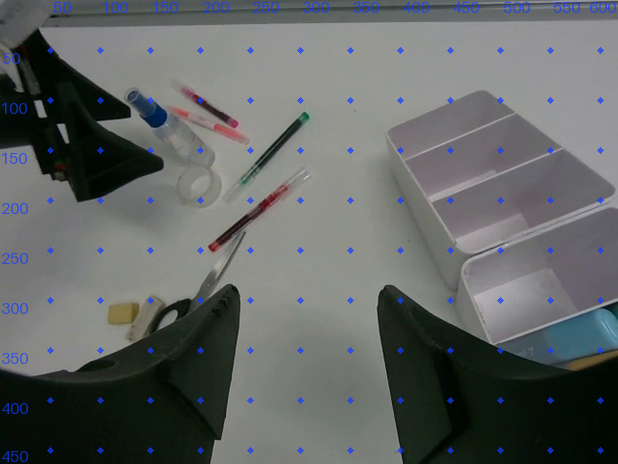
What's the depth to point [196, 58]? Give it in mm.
About 537 millimeters
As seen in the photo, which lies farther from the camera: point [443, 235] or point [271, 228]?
Point [271, 228]
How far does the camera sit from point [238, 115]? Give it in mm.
About 482 millimeters
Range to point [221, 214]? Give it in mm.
About 443 millimeters
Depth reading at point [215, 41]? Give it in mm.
About 537 millimeters
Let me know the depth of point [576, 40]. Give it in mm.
About 386 millimeters
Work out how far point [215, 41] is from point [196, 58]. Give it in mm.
About 37 millimeters
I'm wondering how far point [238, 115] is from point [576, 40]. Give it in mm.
About 382 millimeters
